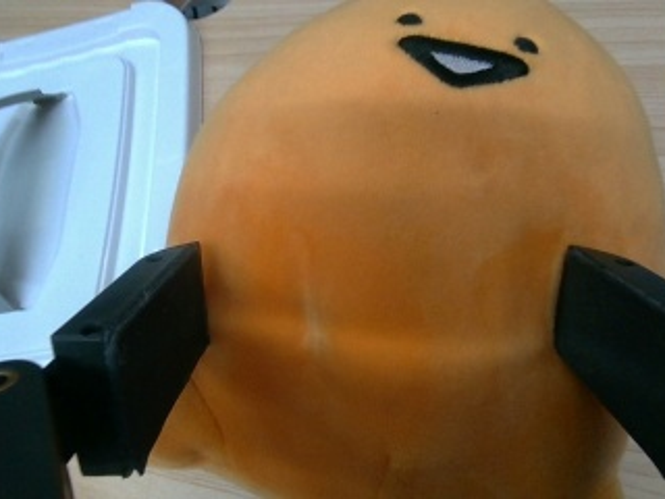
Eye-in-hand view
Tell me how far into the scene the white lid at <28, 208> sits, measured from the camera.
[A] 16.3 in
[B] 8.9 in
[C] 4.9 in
B
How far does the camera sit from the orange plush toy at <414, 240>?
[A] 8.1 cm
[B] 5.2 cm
A
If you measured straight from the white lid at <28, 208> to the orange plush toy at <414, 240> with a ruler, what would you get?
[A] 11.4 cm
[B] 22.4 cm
B
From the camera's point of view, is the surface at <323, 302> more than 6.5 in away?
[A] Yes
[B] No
B
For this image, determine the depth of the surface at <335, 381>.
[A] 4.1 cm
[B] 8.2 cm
B
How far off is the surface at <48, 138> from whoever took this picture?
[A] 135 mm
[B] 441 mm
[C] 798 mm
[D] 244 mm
D
